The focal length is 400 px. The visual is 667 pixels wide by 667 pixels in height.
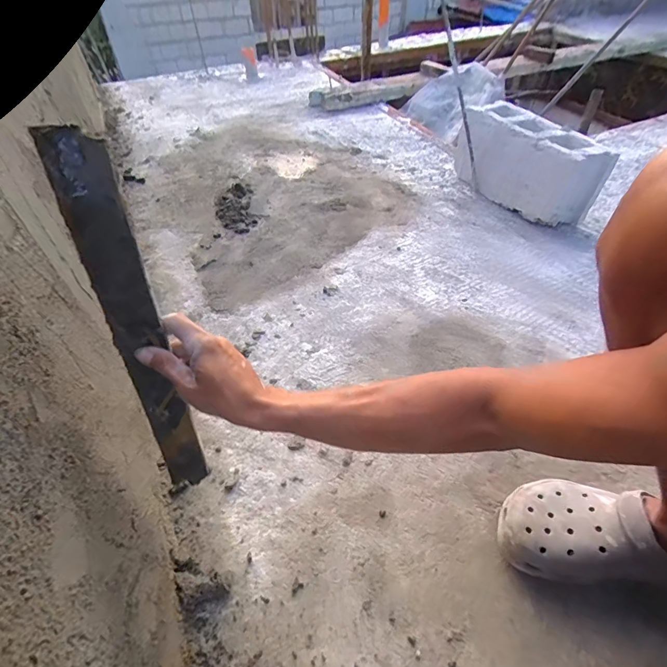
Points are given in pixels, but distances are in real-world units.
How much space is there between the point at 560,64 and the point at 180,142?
152.3 centimetres

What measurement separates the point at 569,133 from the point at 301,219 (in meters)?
0.640

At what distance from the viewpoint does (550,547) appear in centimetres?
46.2

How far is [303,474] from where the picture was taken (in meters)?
0.579

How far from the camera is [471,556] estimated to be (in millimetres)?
509

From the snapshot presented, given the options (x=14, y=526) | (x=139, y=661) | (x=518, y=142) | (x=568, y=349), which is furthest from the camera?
(x=518, y=142)

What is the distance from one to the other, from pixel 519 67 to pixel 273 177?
1326mm

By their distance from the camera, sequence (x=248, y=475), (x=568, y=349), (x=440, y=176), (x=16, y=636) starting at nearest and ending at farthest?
(x=16, y=636)
(x=248, y=475)
(x=568, y=349)
(x=440, y=176)

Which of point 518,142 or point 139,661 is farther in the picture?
point 518,142

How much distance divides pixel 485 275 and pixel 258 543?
0.688m

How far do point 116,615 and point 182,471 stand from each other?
6.61 inches

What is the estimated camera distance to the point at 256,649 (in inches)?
17.47

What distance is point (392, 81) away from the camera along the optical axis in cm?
149.6

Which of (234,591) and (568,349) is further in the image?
(568,349)

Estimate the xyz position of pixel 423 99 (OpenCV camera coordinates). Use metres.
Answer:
(0.332, -0.868, 1.471)

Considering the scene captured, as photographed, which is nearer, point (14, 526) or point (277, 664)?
point (14, 526)

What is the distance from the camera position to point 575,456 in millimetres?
294

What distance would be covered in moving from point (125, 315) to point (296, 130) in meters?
1.265

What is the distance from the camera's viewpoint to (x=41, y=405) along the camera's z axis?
1.072 ft

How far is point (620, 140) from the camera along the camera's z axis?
4.205ft

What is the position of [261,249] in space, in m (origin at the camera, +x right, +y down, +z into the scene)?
(-0.172, -0.200, 0.943)

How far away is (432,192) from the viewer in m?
1.108

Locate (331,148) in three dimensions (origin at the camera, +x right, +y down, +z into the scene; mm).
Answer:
(-6, -614, 1315)
